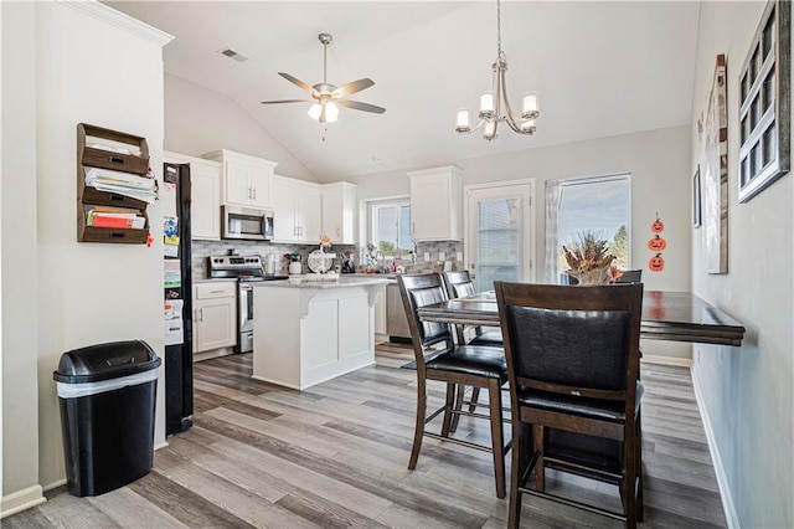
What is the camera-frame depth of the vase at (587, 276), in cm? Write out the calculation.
Edges: (568, 275), (611, 272)
True size across the view ≈ 22.9 cm
Apparent size = sqrt((611 - 568)^2 + (275 - 272)^2) = 43 px
Focal length ≈ 410 px
Depth = focal length * true size / apparent size = 410 * 22.9 / 43 = 218.3 cm
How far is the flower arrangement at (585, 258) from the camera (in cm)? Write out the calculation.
Edges: (564, 256), (616, 256)
True size across the view ≈ 28.0 cm
Apparent size = 616 - 564 = 52 px
Depth = focal length * true size / apparent size = 410 * 28.0 / 52 = 220.8 cm
